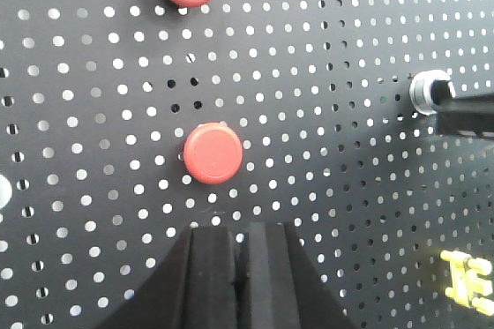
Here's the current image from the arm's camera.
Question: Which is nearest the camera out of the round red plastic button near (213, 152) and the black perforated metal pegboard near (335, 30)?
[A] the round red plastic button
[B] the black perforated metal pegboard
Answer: [A] the round red plastic button

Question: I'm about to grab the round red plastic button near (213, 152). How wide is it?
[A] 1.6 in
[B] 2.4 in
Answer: [A] 1.6 in

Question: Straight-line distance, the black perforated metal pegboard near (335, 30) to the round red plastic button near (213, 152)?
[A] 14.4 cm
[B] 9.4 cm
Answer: [A] 14.4 cm

